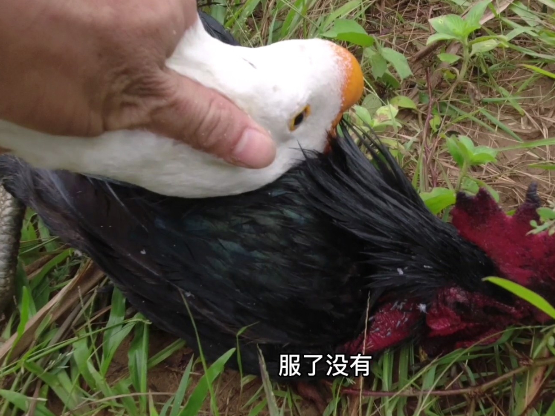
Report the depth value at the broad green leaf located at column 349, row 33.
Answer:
Estimated at 55.1 cm.
